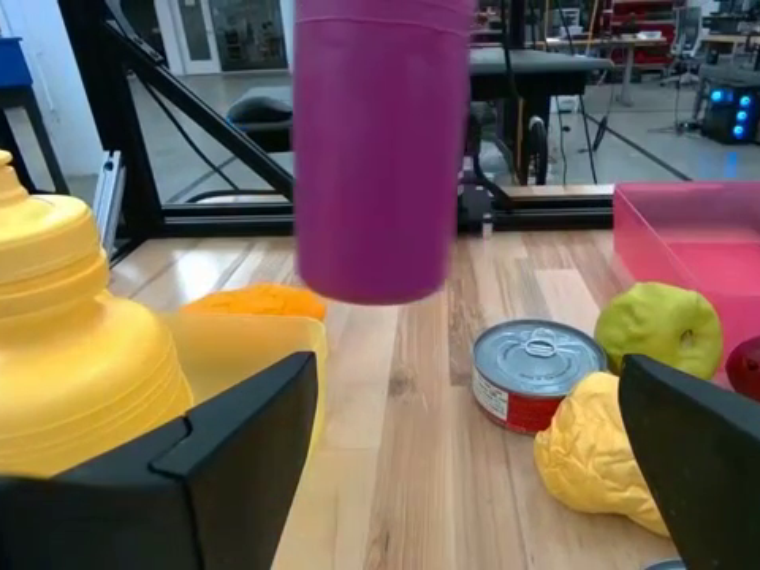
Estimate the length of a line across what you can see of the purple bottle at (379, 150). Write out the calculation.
Actual span ~ 6.7 cm
Edge pixels: (293, 147), (461, 154)
Apparent span = sqrt((461 - 293)**2 + (154 - 147)**2) = 168 px
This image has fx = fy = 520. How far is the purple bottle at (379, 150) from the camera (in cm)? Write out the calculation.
Distance from the camera = focal length * actual span / apparent span = 520 * 6.7 / 168 = 20.7 cm
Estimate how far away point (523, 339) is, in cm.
35.3
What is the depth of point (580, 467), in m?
0.237
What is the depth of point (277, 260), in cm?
56.8
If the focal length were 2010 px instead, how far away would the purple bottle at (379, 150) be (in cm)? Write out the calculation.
Distance from the camera = focal length * actual span / apparent span = 2010 * 6.7 / 168 = 80.2 cm
